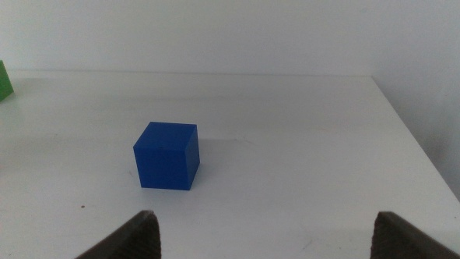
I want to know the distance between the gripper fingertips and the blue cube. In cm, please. About 23.4 cm.
